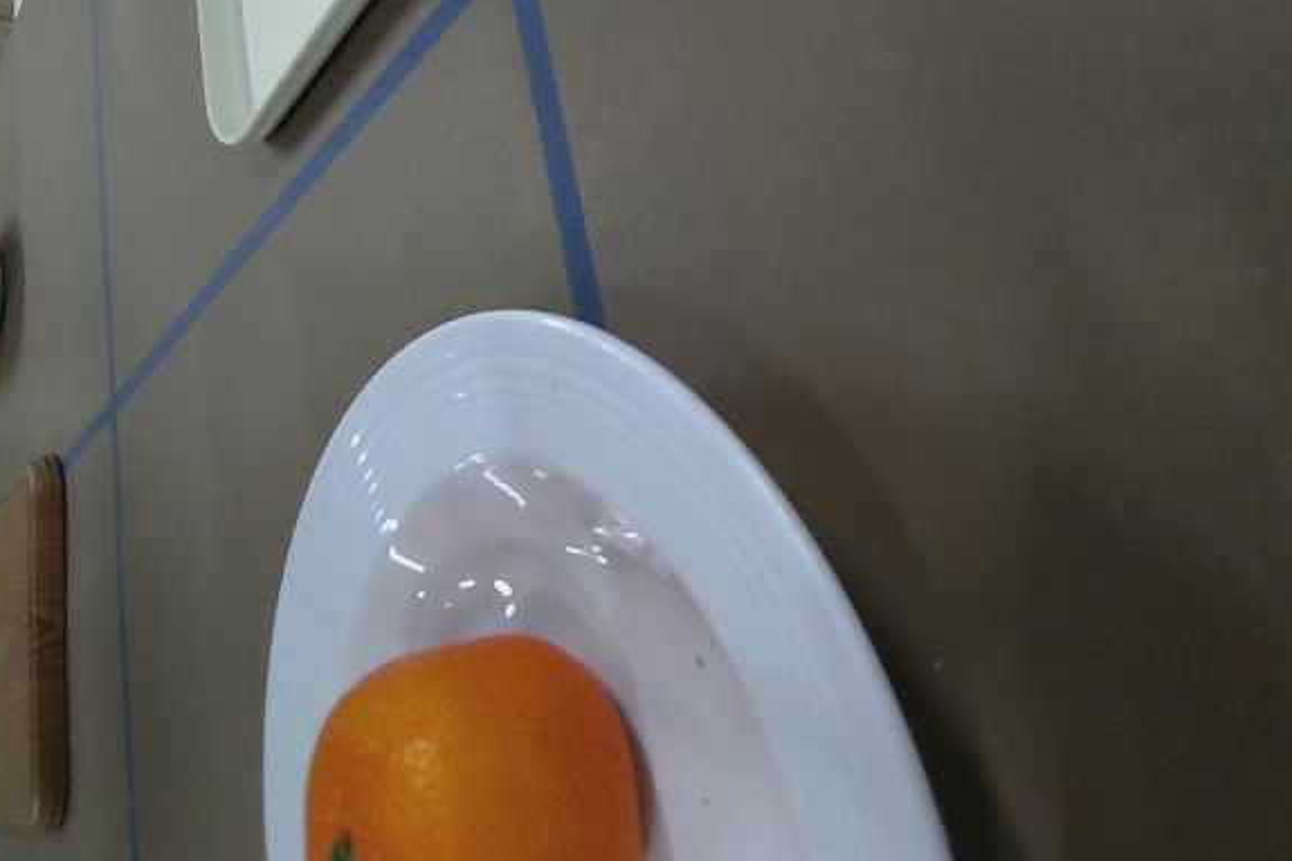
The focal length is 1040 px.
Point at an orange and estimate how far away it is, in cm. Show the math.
Position in the image: (484, 749)
Edges: (315, 748), (630, 748)
Size in pixels = 630 - 315 = 315 px
Actual size ≈ 6.3 cm
Distance from the camera = focal length · actual size / size in pixels = 1040 · 6.3 / 315 = 20.8 cm
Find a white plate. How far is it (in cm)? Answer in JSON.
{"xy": [524, 477], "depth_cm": 21.4}
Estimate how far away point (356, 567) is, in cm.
26.1
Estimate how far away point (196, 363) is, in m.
0.459
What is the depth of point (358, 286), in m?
0.343
